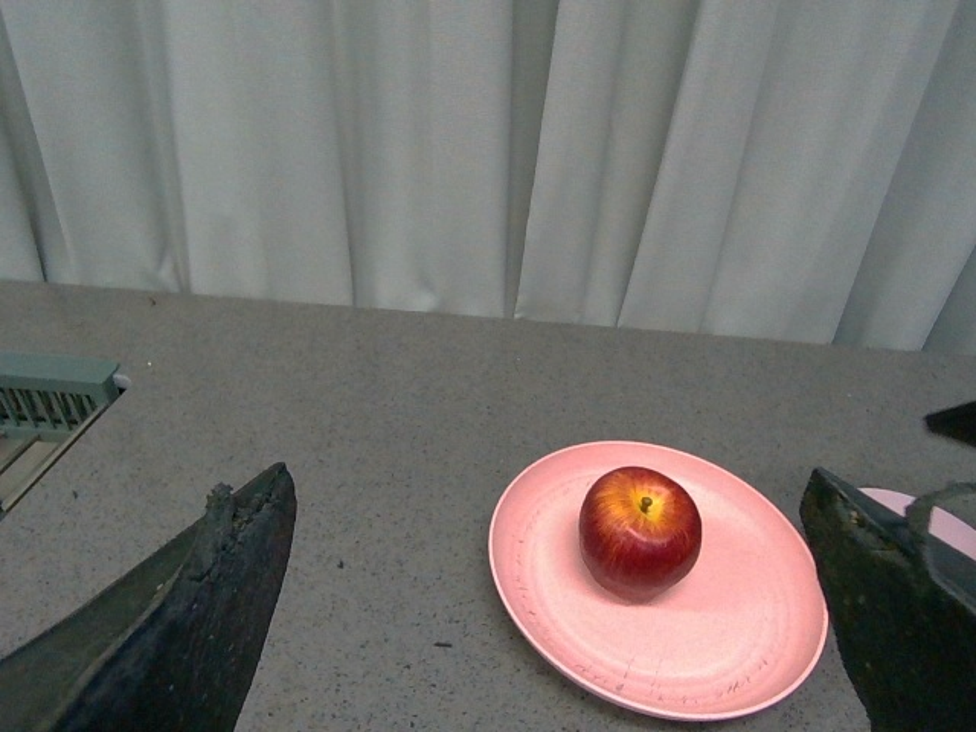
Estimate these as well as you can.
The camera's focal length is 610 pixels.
For the apple at (641, 531), the width is 8.1 cm.
A string stretched from the apple at (641, 531) to the plate at (671, 648) would measure 7.8 cm.
